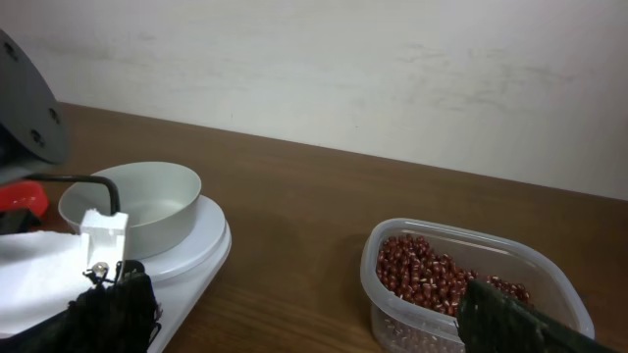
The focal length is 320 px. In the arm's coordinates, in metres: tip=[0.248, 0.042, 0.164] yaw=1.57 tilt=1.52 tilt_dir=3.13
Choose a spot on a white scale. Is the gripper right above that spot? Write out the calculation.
White scale: pixel (182, 270)
Where the gripper would land: below the picture
Error right in the picture: about -0.109 m
Error up in the picture: about 0.148 m
Picture right, in the arm's axes = (cos(yaw), sin(yaw)) = (cos(1.57), sin(1.57)) = (0.001, 1.000)
Picture up, in the arm's axes = (-sin(yaw), cos(yaw)) = (-1.000, 0.001)
Move = error right * picture right + error up * picture up = -0.109 * (0.001, 1.000) + 0.148 * (-1.000, 0.001) = (-0.148, -0.109) m
New position = tip + move = (0.248, 0.042) + (-0.148, -0.109) = (0.100, -0.067) m
Distance to move = sqrt((-0.148)^2 + (-0.109)^2) = 0.184 m
Lined up (within 0.02 m)? 0.184 >= 0.02, so no
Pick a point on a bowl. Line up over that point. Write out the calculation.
Bowl: pixel (158, 185)
Where the gripper would land: below the picture
Error right in the picture: about -0.166 m
Error up in the picture: about 0.243 m
Picture right, in the arm's axes = (cos(yaw), sin(yaw)) = (cos(1.57), sin(1.57)) = (0.001, 1.000)
Picture up, in the arm's axes = (-sin(yaw), cos(yaw)) = (-1.000, 0.001)
Move = error right * picture right + error up * picture up = -0.166 * (0.001, 1.000) + 0.243 * (-1.000, 0.001) = (-0.243, -0.166) m
New position = tip + move = (0.248, 0.042) + (-0.243, -0.166) = (0.005, -0.124) m
Distance to move = sqrt((-0.243)^2 + (-0.166)^2) = 0.294 m
Lined up to begin with (within 0.02 m)? 0.294 >= 0.02, so no
